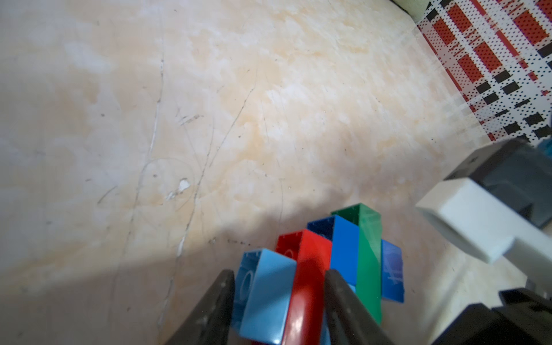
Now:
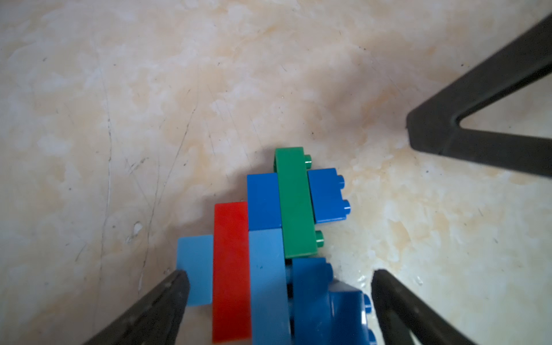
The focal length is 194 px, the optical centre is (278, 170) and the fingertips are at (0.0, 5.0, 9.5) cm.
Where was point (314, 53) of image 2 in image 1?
[347, 88]
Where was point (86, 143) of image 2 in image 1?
[132, 72]
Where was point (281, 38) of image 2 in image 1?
[324, 65]
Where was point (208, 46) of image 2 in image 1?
[267, 40]
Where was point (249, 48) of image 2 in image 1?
[300, 60]
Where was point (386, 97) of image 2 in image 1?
[392, 142]
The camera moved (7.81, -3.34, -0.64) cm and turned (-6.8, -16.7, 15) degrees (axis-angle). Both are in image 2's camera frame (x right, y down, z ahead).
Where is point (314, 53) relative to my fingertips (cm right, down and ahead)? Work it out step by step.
Same point in image 1: (347, 88)
Lens distortion: small
Without the rotation = (347, 88) rotated by (6.8, 16.7, -15) degrees = (393, 16)
Disparity in x = 393 - 314 = 79 px
Pixels from centre = 393 - 278 = 115 px
Depth = (focal length * move right - pixels from centre * move ahead) / disparity = (194 * 7.81 - 115 * (-0.64)) / 79 = (1515.14 - (-73.6)) / 79 = 1588.74 / 79 = 20.1 cm
Right of the camera: about 3.7 cm
Down from the camera: about -11.4 cm
From the fingertips = (right, down, depth) - fingertips = (3.7, -11.4, 20.1) - (0.0, 5.0, 9.5) = (3.7, -16.4, 10.6) cm
Would the fingertips close on that exact spot? no
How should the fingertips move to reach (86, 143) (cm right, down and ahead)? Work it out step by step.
Same point in image 1: (132, 72)
Lens distortion: small
Without the rotation = (132, 72) rotated by (6.8, 16.7, -15) degrees = (182, 92)
Disparity in x = 182 - 86 = 96 px
Pixels from centre = 182 - 278 = -96 px
Depth = (focal length * move right - pixels from centre * move ahead) / disparity = (194 * 7.81 - (-96) * (-0.64)) / 96 = (1515.14 - 61.44) / 96 = 1453.7 / 96 = 15.1 cm
Right of the camera = (x - centre x) * depth / focal length = (86 - 278) * 15.1 / 194 = -14.9 cm
Down from the camera = (y - centre y) * depth / focal length = (143 - 170) * 15.1 / 194 = -2.1 cm
From the fingertips = (right, down, depth) - fingertips = (-14.9, -2.1, 15.1) - (0.0, 5.0, 9.5) = (-14.9, -7.1, 5.6) cm
Would the fingertips close on that exact spot? no
